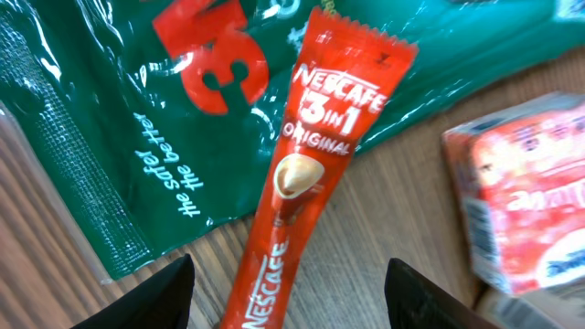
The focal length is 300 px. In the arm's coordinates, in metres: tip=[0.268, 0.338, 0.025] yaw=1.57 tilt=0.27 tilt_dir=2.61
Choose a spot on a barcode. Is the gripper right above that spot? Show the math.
Barcode: at (476, 209)
Going straight down, the gripper lands at: (284, 253)
Offset right in the image: about 0.081 m
Offset up in the image: about 0.010 m
Image right, in the arm's axes = (cos(yaw), sin(yaw)) = (cos(1.57), sin(1.57)) = (0.001, 1.000)
Image up, in the arm's axes = (-sin(yaw), cos(yaw)) = (-1.000, 0.001)
Move = offset right * image right + offset up * image up = 0.081 * (0.001, 1.000) + 0.010 * (-1.000, 0.001) = (-0.010, 0.081) m
Target = tip + move = (0.268, 0.338) + (-0.010, 0.081) = (0.258, 0.419) m
Length of the move = sqrt((-0.010)^2 + 0.081^2) = 0.082 m
Lined up (within 0.02 m)? 0.082 >= 0.02, so no
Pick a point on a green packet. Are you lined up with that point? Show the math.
Green packet: at (144, 81)
Going straight down, the gripper lands at: (284, 253)
Offset right in the image: about -0.046 m
Offset up in the image: about 0.060 m
Image right, in the arm's axes = (cos(yaw), sin(yaw)) = (cos(1.57), sin(1.57)) = (0.001, 1.000)
Image up, in the arm's axes = (-sin(yaw), cos(yaw)) = (-1.000, 0.001)
Move = offset right * image right + offset up * image up = -0.046 * (0.001, 1.000) + 0.060 * (-1.000, 0.001) = (-0.060, -0.046) m
Target = tip + move = (0.268, 0.338) + (-0.060, -0.046) = (0.208, 0.292) m
Length of the move = sqrt((-0.060)^2 + (-0.046)^2) = 0.076 m
Lined up (within 0.02 m)? 0.076 >= 0.02, so no
